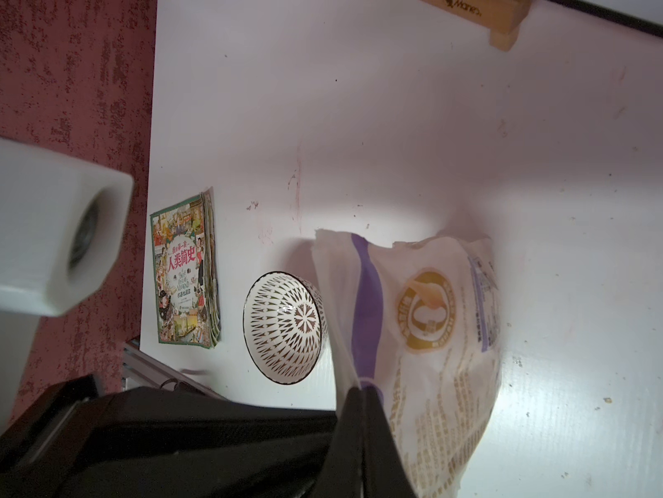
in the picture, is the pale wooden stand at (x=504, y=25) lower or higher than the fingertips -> higher
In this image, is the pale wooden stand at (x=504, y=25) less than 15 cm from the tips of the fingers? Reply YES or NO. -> NO
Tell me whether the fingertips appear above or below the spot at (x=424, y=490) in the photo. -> above
